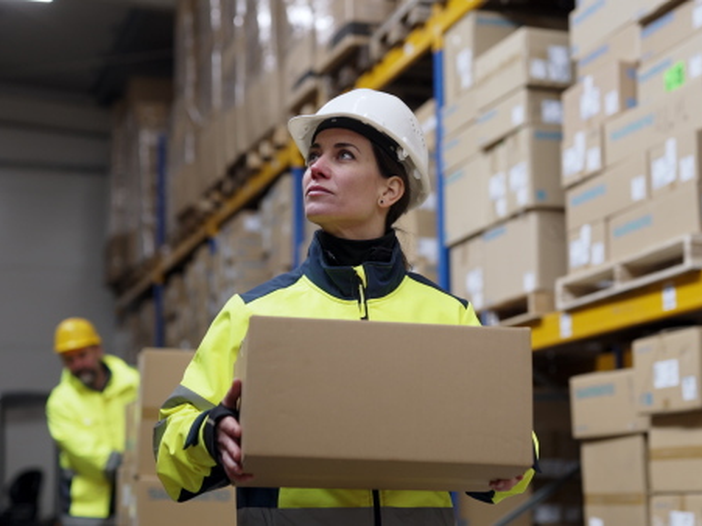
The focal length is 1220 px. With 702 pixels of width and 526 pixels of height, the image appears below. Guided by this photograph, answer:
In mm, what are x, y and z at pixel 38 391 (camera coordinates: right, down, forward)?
(-3659, 1503, 14413)

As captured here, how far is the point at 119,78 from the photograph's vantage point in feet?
47.9

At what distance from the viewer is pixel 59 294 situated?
581 inches

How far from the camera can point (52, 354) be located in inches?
573

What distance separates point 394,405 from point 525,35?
3806mm

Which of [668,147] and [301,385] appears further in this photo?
[668,147]

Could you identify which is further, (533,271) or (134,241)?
(134,241)

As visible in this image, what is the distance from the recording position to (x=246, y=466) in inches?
85.5

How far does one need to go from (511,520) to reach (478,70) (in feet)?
7.42

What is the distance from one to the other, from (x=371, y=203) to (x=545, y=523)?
162 inches

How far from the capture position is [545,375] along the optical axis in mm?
7327

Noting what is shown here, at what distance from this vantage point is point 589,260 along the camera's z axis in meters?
5.18

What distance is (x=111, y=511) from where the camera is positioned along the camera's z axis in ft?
23.4

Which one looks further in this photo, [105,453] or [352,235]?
[105,453]

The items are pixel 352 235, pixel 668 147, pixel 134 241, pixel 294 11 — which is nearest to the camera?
pixel 352 235

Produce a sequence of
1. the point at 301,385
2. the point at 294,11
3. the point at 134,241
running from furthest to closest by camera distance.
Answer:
the point at 134,241, the point at 294,11, the point at 301,385

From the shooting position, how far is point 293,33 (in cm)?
840

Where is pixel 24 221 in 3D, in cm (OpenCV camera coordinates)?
(-392, -49, 1478)

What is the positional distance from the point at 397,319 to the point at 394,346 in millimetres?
342

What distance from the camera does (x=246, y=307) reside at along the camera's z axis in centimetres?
249

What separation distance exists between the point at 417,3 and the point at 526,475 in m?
4.66

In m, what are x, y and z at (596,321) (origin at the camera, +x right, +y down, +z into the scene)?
(1.06, 0.25, 5.25)

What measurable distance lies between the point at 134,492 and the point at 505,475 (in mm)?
3102
